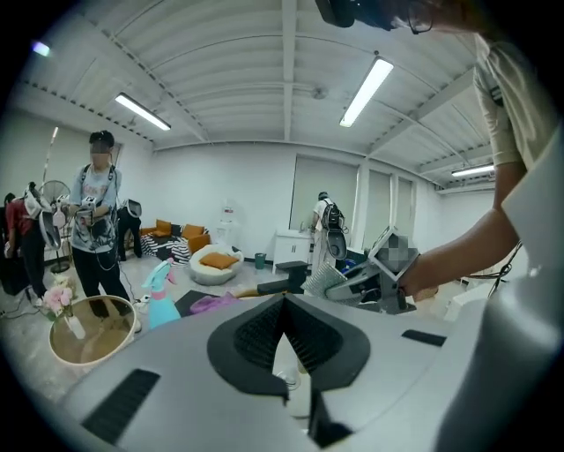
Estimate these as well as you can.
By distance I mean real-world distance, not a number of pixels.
how far pixel (394,175) from pixel (267,177)
Use a full sentence.
Answer: The actual distance between pixel (394,175) and pixel (267,177) is close to 10.8 feet.
Where along the depth axis is pixel (213,197), counting from the camera? Use a full sentence.
Answer: The camera's distance to pixel (213,197) comes out to 9.4 feet.
Along the optical axis, what's the offset from pixel (227,259) to pixel (267,177)? Use a full sentence.
Answer: From the viewpoint, pixel (267,177) is farther than pixel (227,259) by approximately 2.6 feet.
